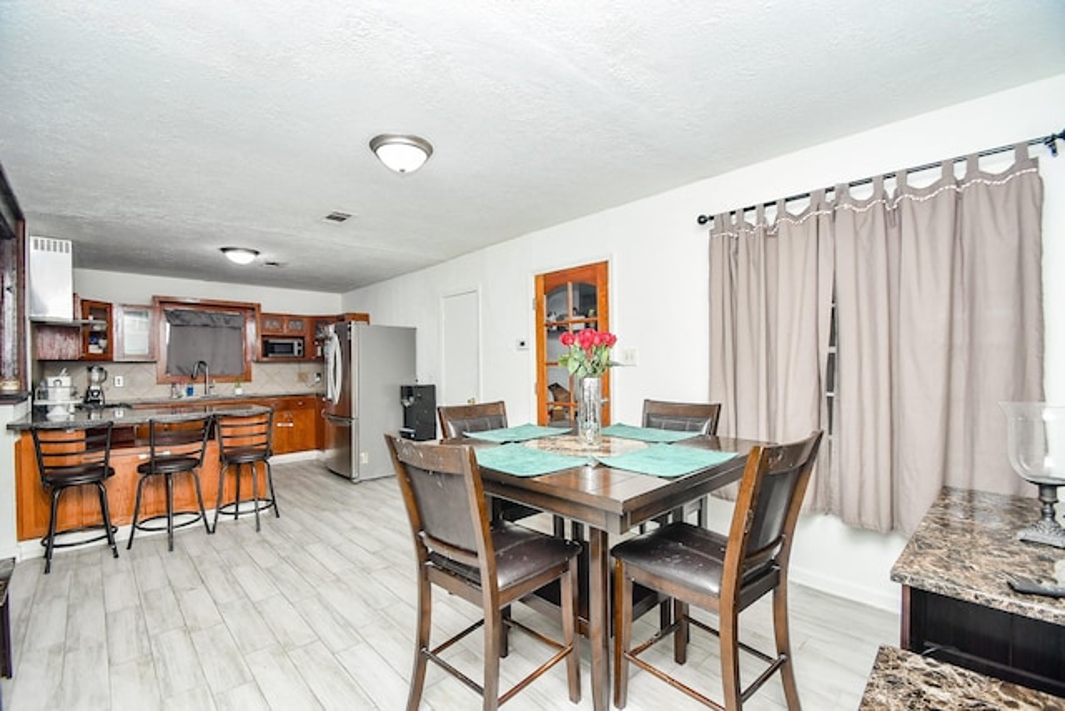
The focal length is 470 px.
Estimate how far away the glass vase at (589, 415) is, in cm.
213.3
